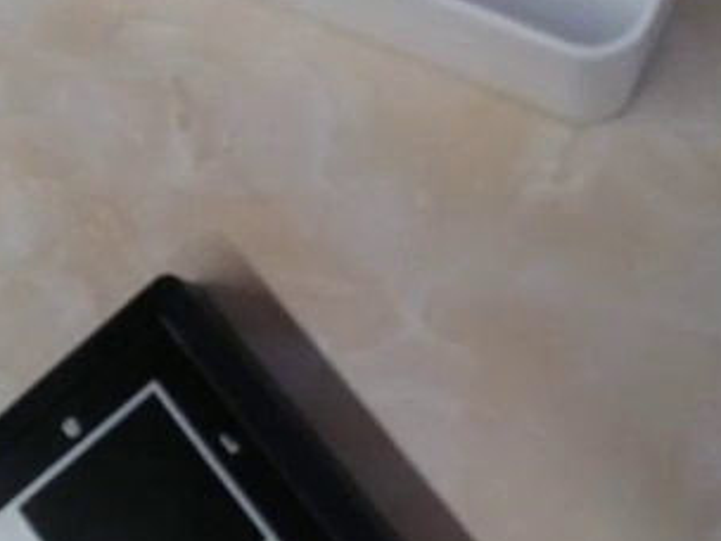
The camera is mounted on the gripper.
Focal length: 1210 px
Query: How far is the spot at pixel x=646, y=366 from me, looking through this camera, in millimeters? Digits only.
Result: 203
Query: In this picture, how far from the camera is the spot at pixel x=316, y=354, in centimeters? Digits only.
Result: 21.2
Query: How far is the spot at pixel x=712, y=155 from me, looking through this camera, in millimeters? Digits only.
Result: 207
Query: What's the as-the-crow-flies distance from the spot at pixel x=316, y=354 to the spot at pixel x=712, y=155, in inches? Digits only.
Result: 3.0
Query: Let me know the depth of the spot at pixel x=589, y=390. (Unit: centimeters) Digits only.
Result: 20.3
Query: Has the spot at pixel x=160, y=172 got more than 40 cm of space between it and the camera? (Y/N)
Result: N
